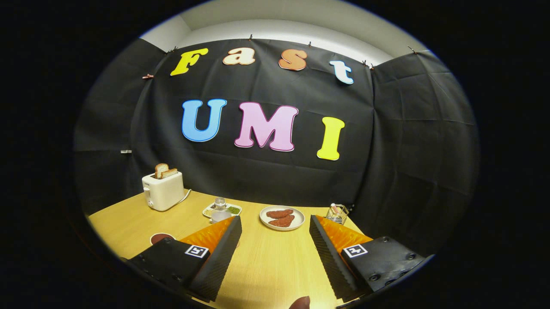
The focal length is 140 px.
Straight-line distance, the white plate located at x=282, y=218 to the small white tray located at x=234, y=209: 22.0 cm.
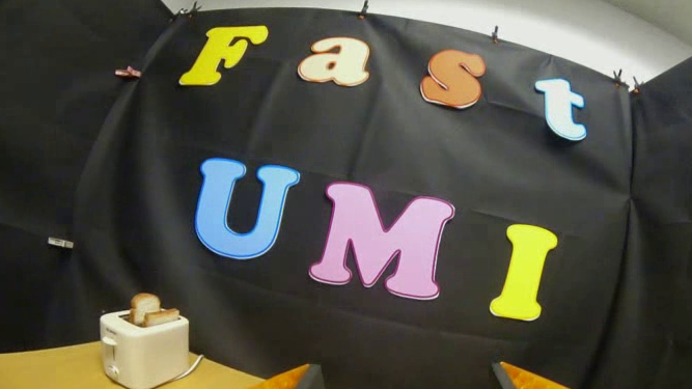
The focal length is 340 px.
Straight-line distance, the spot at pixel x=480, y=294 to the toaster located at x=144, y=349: 80.8 cm.
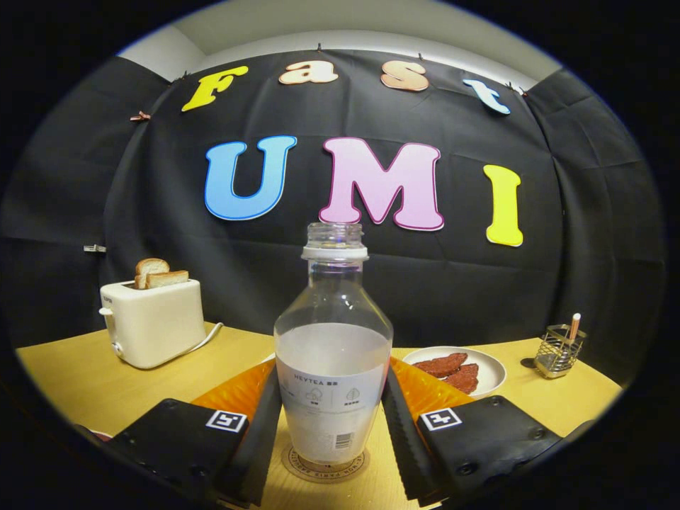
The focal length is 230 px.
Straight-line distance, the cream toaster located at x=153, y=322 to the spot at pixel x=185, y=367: 11.4 cm.
